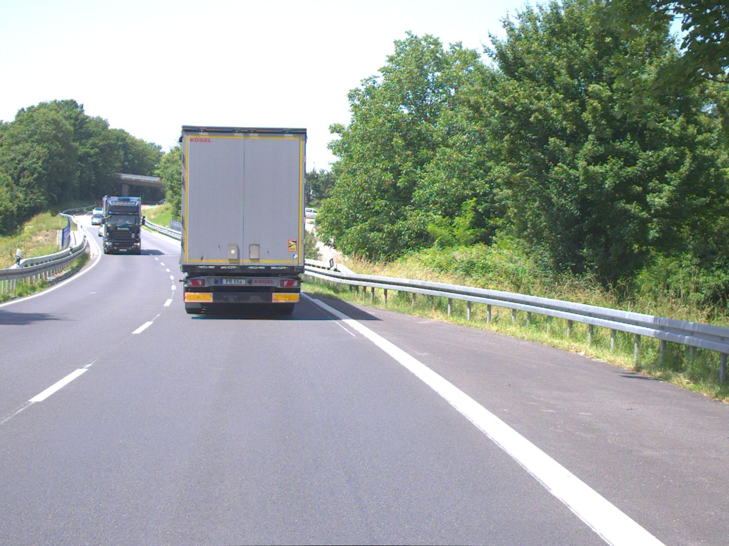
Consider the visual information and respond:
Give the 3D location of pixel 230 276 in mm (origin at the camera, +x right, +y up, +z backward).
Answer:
(-2771, -79, -32326)

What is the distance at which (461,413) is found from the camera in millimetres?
13326

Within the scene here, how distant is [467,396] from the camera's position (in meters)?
14.8

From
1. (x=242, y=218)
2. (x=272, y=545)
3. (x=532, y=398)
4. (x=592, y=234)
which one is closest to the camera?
(x=272, y=545)

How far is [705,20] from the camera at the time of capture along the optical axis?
699 inches

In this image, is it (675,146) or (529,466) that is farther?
(675,146)

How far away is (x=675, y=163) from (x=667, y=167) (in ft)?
7.38

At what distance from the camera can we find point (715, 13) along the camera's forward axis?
17.5m

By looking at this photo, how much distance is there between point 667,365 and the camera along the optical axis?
68.8ft

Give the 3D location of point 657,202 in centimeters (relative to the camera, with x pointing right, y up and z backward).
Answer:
(669, 159, -3579)

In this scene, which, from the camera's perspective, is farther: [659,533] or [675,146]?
[675,146]

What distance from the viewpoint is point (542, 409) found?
14.0 meters

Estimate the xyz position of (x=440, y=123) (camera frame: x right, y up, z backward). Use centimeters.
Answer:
(375, 730, -7683)

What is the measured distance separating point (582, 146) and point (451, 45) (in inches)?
1706

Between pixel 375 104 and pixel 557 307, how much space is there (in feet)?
158

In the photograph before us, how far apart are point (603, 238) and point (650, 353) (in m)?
16.0

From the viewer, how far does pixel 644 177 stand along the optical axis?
35869 millimetres

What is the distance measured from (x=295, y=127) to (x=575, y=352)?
10.5 metres

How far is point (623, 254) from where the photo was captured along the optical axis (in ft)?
123

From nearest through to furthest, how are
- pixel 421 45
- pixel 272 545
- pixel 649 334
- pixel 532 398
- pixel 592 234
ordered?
pixel 272 545, pixel 532 398, pixel 649 334, pixel 592 234, pixel 421 45

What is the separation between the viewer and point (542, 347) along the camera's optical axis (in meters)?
23.7

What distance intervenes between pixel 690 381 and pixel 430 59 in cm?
5866

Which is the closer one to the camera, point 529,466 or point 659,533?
point 659,533
